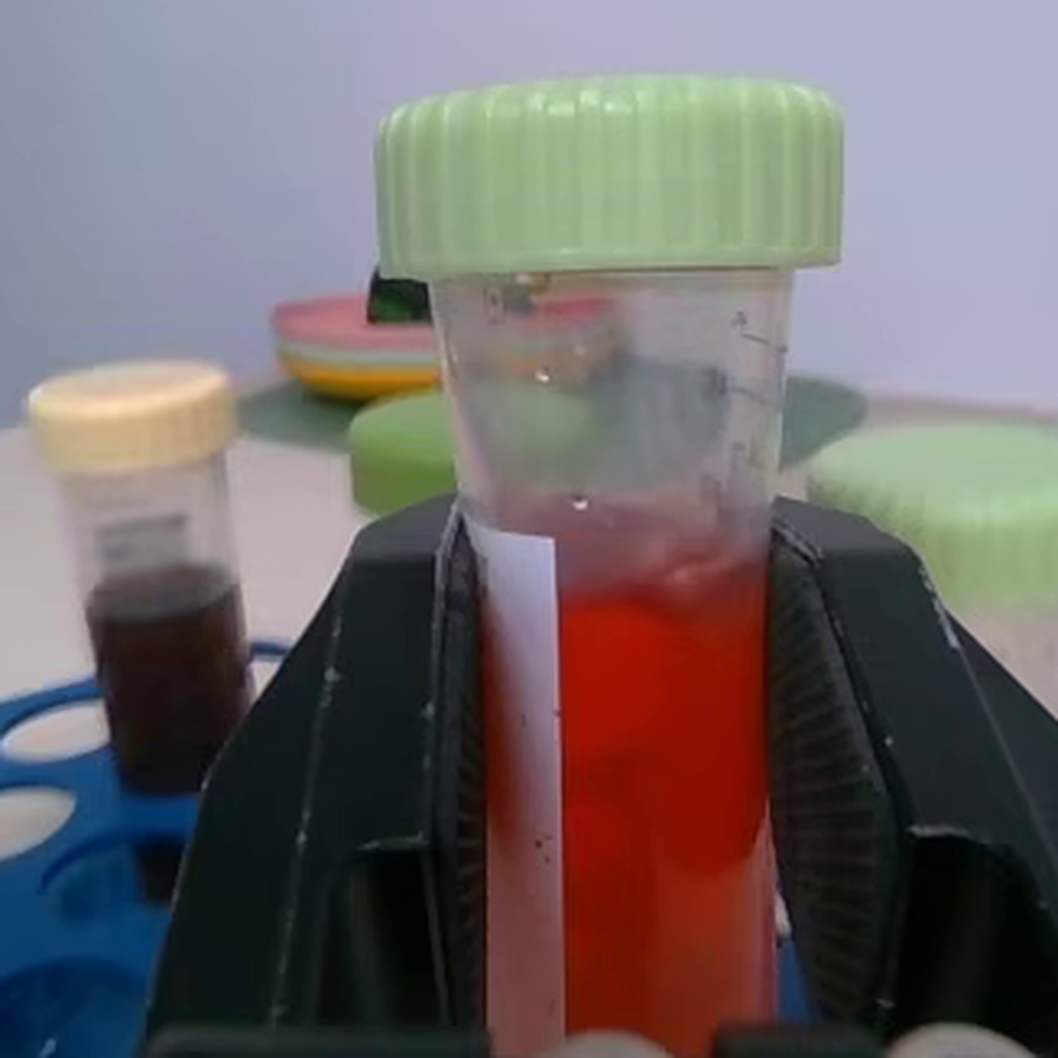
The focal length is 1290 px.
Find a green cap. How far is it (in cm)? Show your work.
Position in the image: (569, 173)
Edge pixels: (377, 182), (841, 168)
Size in pixels = sqrt((841 - 377)^2 + (182 - 168)^2) = 464 px
Real size ≈ 3.0 cm
Distance = focal length * real size / size in pixels = 1290 * 3.0 / 464 = 8.3 cm
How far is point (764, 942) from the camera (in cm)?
10.0
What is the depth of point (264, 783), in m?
0.07
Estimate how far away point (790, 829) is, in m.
0.09
